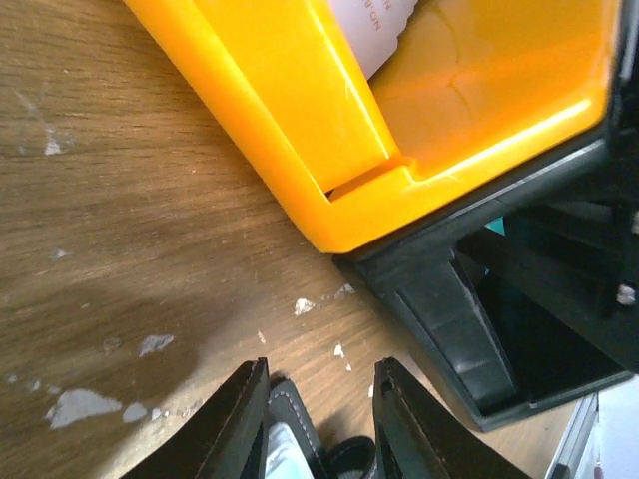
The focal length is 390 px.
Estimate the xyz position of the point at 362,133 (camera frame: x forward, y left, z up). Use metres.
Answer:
(0.075, -0.009, 0.021)

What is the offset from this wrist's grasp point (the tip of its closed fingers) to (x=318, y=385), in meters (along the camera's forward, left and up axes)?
(0.040, 0.001, -0.015)

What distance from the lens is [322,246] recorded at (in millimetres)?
90

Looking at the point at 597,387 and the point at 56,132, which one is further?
the point at 597,387

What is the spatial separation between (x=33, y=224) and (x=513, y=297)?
6.97 inches

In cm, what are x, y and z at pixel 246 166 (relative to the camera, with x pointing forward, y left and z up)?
(11.1, 2.0, 2.2)

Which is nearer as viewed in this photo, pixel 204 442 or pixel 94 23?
pixel 204 442

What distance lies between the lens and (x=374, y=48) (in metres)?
0.120

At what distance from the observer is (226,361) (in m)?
0.108

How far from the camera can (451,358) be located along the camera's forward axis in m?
0.129

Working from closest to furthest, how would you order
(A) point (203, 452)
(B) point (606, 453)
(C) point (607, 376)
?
(A) point (203, 452)
(C) point (607, 376)
(B) point (606, 453)

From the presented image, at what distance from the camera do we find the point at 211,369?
0.105 m

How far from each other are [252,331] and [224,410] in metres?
0.047

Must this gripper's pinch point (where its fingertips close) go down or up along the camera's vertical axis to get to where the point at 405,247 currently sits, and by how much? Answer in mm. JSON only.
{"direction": "up", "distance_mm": 33}

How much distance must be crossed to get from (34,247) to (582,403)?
595mm

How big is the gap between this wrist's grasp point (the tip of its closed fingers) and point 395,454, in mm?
24

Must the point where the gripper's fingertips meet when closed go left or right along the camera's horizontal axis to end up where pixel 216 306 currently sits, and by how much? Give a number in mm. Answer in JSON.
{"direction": "left", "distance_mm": 28}

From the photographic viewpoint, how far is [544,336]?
158 mm

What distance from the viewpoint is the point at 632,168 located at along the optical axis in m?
0.082

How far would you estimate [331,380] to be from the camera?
140 mm

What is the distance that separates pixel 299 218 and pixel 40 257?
2.05 inches

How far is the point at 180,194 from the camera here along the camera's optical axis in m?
0.097

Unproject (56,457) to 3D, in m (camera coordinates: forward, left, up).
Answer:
(0.079, 0.054, -0.044)

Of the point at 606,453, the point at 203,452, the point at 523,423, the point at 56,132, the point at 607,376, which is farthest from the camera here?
the point at 606,453

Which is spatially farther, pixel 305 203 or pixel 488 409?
pixel 488 409

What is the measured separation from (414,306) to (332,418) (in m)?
0.059

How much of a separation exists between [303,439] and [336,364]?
2.8 cm
